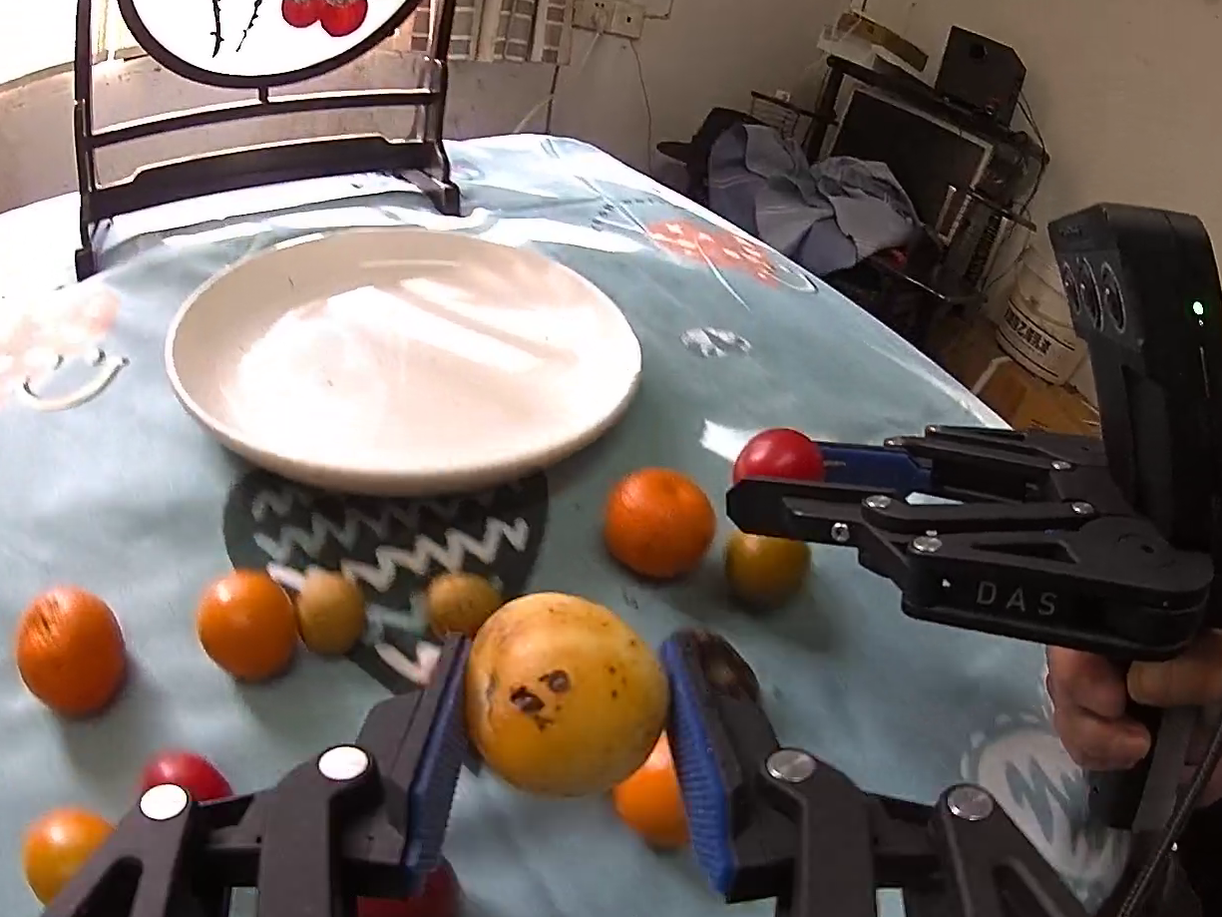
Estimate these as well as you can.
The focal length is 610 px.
Input: If y counts upward from the bottom of the image, does max(y of the red tomato near (777, 451), y of the yellow fruit near (567, 698)) equal the y of the red tomato near (777, 451)?
Output: yes
Input: Does the yellow fruit near (567, 698) sit sideways between the red tomato near (777, 451) and the image's left edge?
Output: yes
